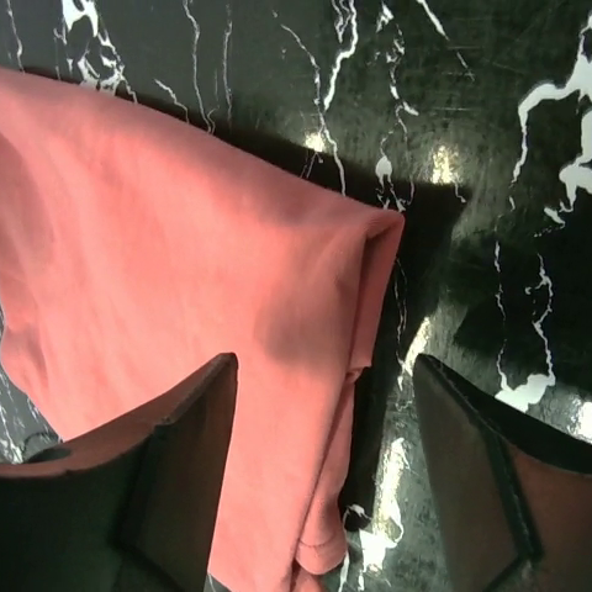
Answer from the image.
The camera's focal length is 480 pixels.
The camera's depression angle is 45 degrees.
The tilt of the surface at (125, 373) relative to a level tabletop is 2 degrees.
